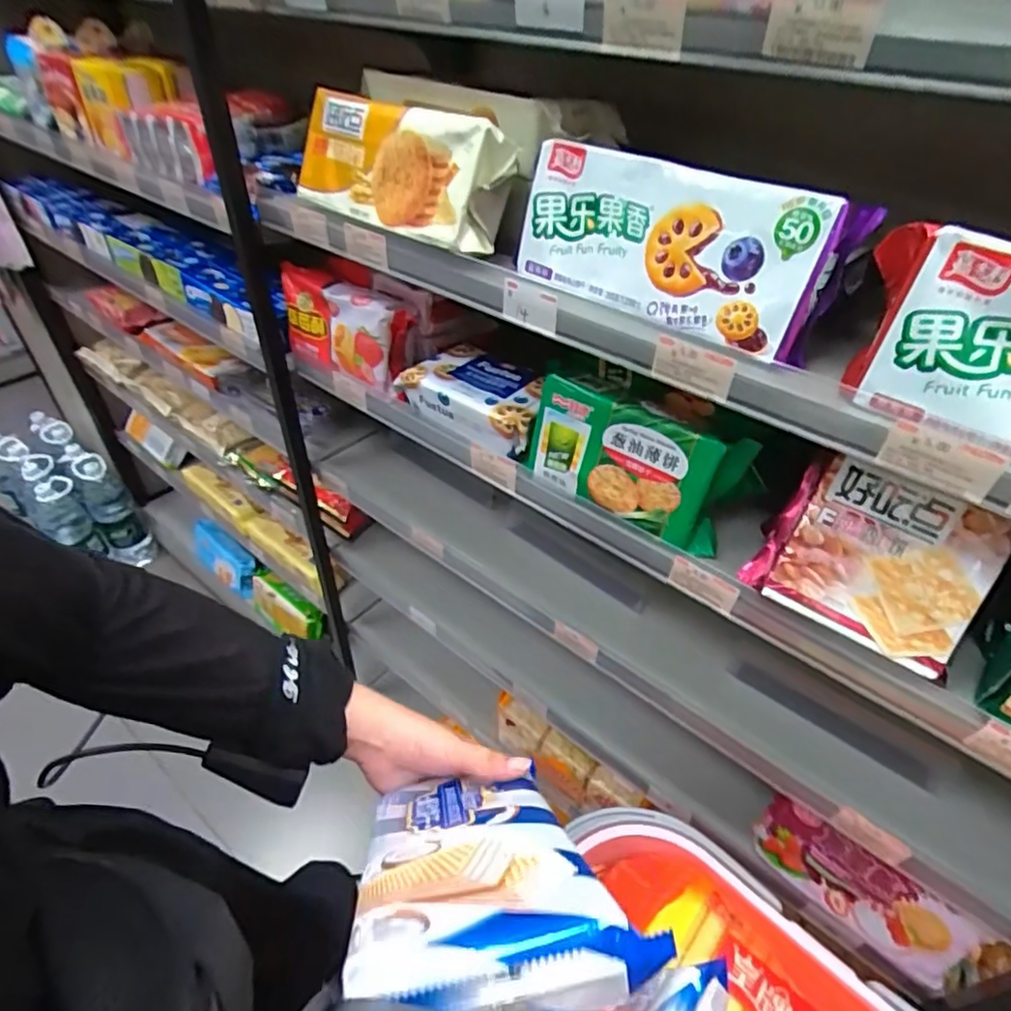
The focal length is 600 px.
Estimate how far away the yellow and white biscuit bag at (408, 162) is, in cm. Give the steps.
Opposite edges: (303, 151), (508, 192)
Physical size ~ 17.7 cm
Size in pixels = sqrt((508 - 303)**2 + (192 - 151)**2) = 209 px
Distance from the camera = focal length * physical size / size in pixels = 600 * 17.7 / 209 = 50.8 cm
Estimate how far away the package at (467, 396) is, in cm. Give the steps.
Opposite edges: (400, 373), (528, 442)
Physical size ~ 14.8 cm
Size in pixels = sqrt((528 - 400)**2 + (442 - 373)**2) = 145 px
Distance from the camera = focal length * physical size / size in pixels = 600 * 14.8 / 145 = 61.2 cm
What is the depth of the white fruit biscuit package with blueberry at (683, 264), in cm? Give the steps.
Opposite edges: (530, 188), (848, 257)
Physical size ~ 22.0 cm
Size in pixels = sqrt((848 - 530)**2 + (257 - 188)**2) = 325 px
Distance from the camera = focal length * physical size / size in pixels = 600 * 22.0 / 325 = 40.6 cm
